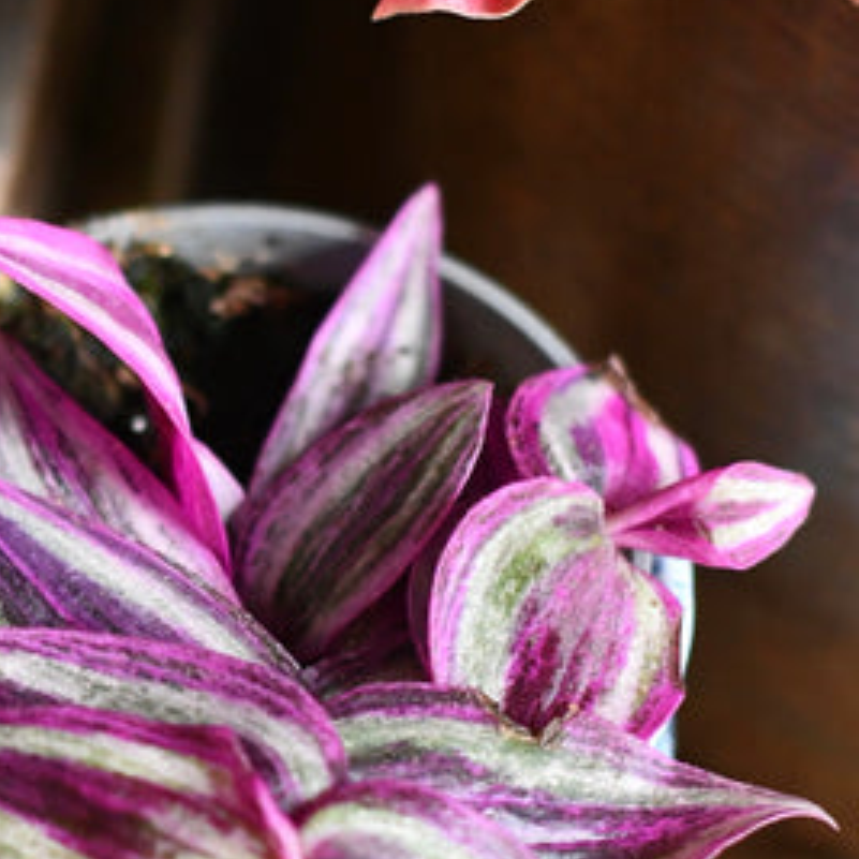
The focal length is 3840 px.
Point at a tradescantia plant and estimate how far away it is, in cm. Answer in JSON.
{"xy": [281, 690], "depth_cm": 35.8}
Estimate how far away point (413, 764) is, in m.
0.360
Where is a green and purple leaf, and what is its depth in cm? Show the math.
Location: (567, 796)
Opposite edges: (336, 712), (825, 822)
Size in the image = √((825 - 336)² + (822 - 712)²) = 501 px
Actual size ≈ 4.8 cm
Depth = focal length × actual size / size in the image = 3840 × 4.8 / 501 = 36.8 cm
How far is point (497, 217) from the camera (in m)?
0.474
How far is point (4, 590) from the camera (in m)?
0.374
